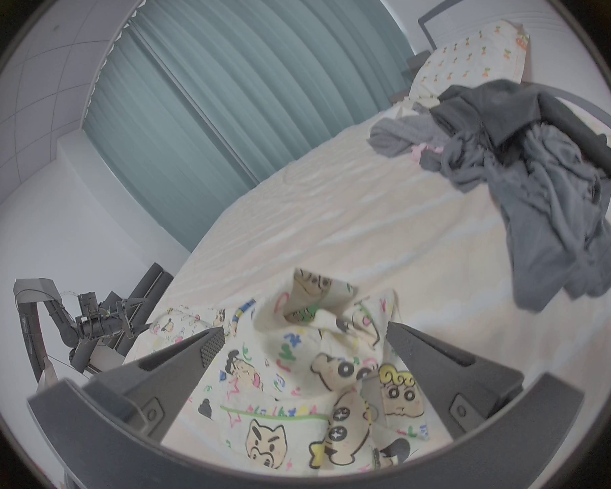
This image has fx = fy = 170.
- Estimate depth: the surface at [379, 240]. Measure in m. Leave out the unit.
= 0.219
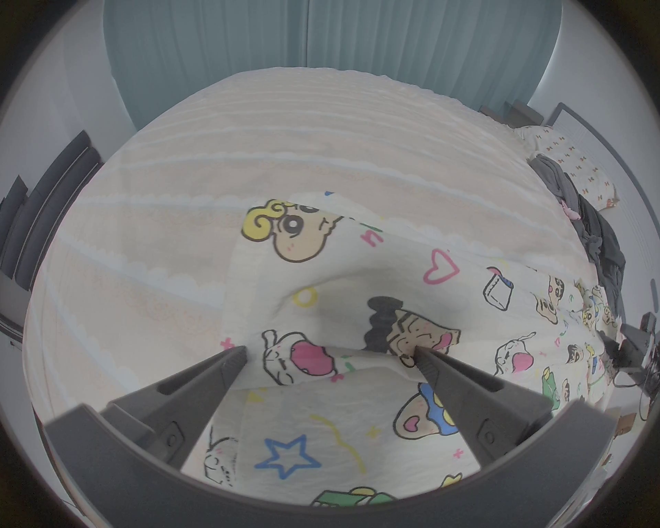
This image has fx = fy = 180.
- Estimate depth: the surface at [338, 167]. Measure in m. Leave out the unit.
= 0.165
